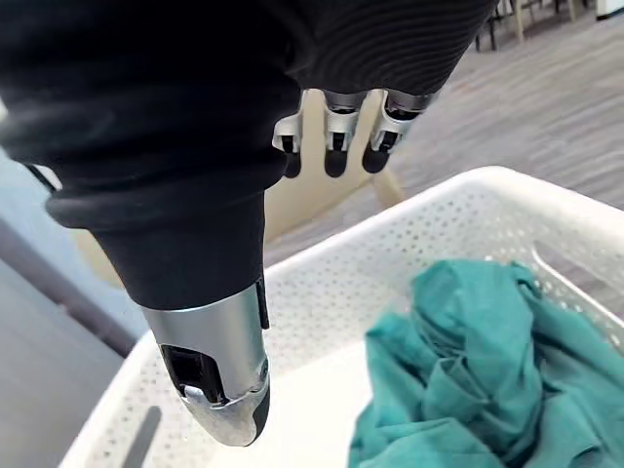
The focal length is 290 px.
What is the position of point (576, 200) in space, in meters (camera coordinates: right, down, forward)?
(0.155, -0.025, 0.166)

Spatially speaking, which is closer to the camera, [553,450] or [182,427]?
[553,450]

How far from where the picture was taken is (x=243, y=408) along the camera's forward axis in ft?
0.308

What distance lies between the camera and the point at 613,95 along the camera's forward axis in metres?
1.111

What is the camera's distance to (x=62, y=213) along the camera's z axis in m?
0.060

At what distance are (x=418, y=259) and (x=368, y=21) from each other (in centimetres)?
21.1

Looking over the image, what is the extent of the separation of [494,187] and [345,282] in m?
0.132

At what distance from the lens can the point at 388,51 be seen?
0.071 metres

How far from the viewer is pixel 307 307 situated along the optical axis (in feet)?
0.871

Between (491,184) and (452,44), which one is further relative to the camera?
(491,184)

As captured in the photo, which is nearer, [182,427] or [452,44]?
[452,44]

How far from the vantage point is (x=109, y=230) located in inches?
2.39

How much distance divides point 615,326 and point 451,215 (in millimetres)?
114

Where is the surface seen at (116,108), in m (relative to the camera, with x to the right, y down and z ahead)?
(-0.030, -0.022, 0.048)

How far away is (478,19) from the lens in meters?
0.065

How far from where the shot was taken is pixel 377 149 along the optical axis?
0.555 ft

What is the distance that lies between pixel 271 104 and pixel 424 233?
207mm

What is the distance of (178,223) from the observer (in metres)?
0.061

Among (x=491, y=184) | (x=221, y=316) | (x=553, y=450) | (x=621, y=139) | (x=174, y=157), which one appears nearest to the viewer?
(x=174, y=157)

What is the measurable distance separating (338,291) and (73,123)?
0.232 m

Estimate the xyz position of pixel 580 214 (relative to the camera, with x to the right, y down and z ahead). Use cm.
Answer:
(15.4, -1.7, 16.2)

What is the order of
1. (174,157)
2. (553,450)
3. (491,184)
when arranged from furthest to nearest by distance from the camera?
1. (491,184)
2. (553,450)
3. (174,157)
